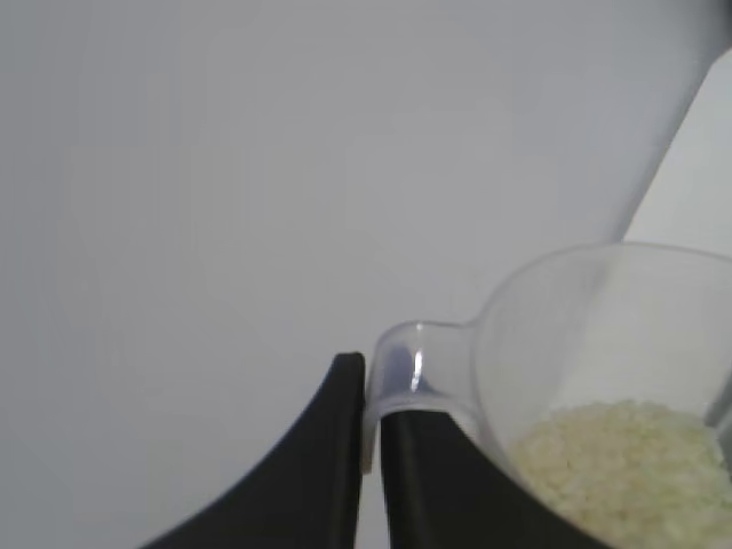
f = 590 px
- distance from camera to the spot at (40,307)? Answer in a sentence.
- From the viewpoint of this photo, the spot at (40,307) is 39.0 cm away.
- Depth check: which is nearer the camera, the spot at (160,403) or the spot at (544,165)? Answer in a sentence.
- From the camera's viewpoint, the closer of the spot at (160,403) and the spot at (544,165) is the spot at (160,403).
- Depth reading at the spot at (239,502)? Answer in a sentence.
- The distance between the lens and the spot at (239,502) is 7.0 cm.
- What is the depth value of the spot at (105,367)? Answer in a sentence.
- Measured from the camera, the spot at (105,367) is 39.8 cm away.
